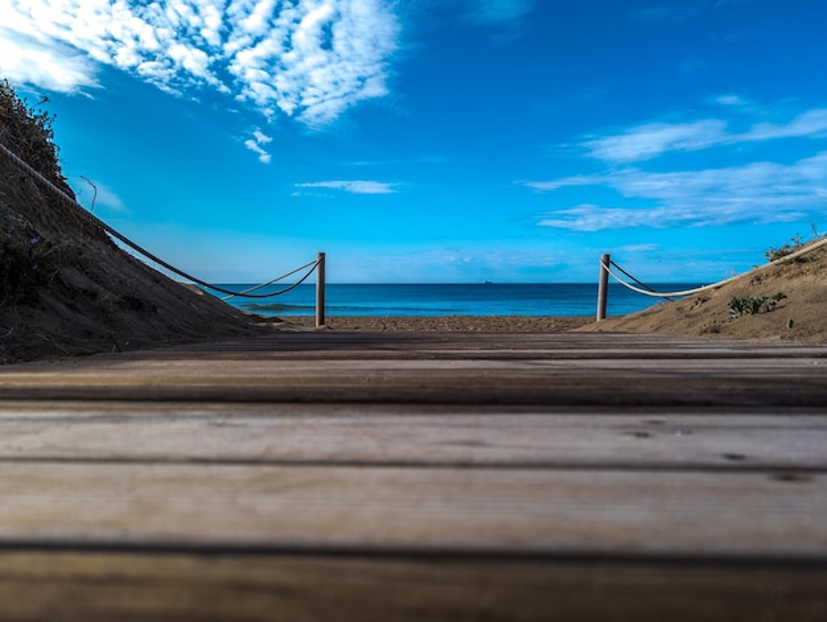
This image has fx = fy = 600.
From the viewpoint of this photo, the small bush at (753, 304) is 4.8 metres away.
